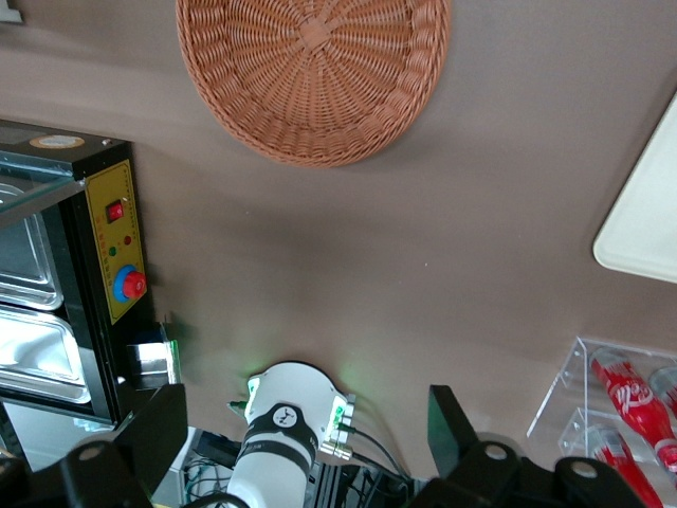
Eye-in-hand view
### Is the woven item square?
No, the woven item is round.

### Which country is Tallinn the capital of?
Estonia

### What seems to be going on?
A robot seems to be set up to handle items on a tabletop, though no specific action is clear.

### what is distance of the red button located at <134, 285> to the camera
approximately 62.2 cm

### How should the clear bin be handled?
Lift it gently and keep it level so that its contents don't tip out.

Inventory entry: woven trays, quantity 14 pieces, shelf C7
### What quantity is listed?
The listed quantity is 14 pieces.

